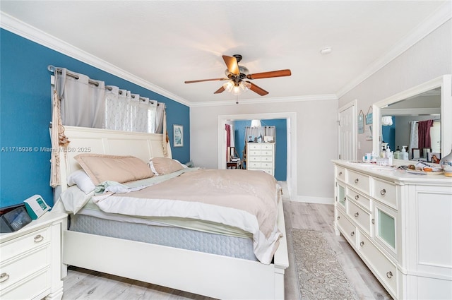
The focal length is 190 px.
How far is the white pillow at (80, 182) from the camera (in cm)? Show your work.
Edges: (69, 175), (95, 188)
True size ≈ 27.7 cm
Size in pixels = √((95 − 69)² + (188 − 175)²) = 29 px
Distance = focal length × true size / size in pixels = 190 × 27.7 / 29 = 181.5 cm
